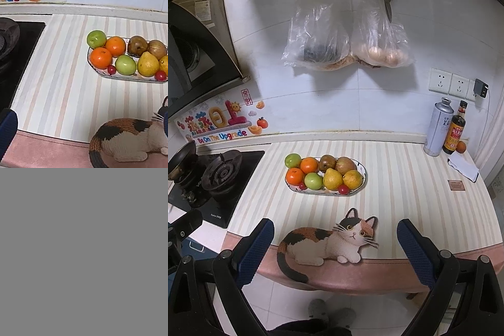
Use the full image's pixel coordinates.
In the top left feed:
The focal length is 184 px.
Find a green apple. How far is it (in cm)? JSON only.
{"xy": [96, 38], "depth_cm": 52.4}
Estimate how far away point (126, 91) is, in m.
0.490
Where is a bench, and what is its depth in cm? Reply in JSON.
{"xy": [58, 93], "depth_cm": 49.0}
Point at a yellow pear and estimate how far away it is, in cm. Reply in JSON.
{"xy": [147, 64], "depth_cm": 47.2}
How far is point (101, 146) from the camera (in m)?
0.392
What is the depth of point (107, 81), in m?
0.512
